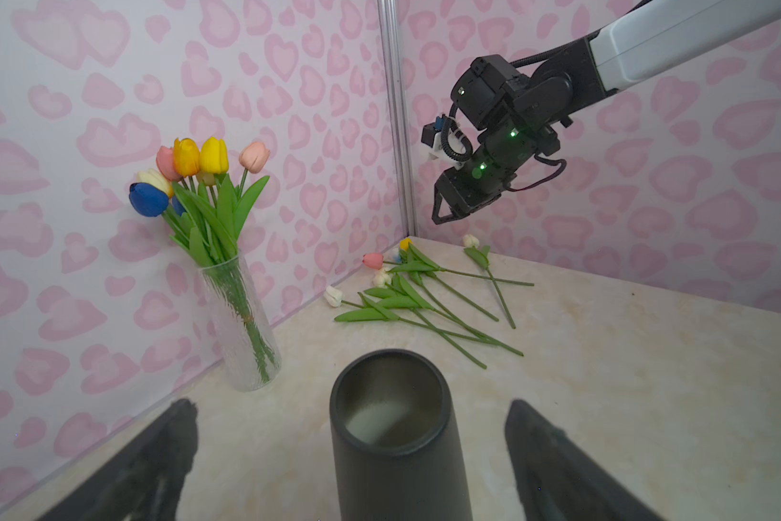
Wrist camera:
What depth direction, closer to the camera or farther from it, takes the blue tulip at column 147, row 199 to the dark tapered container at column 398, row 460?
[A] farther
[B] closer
[B]
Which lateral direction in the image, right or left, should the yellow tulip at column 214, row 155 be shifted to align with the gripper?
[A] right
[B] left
[A]
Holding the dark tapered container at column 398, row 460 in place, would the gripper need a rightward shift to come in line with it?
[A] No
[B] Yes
[B]
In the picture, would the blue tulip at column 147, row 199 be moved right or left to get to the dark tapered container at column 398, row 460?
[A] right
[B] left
[A]
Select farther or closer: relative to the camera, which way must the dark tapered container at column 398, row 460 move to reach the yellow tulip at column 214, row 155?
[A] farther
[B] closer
[A]
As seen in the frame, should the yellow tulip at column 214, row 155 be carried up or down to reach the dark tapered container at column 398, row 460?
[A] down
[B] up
[A]
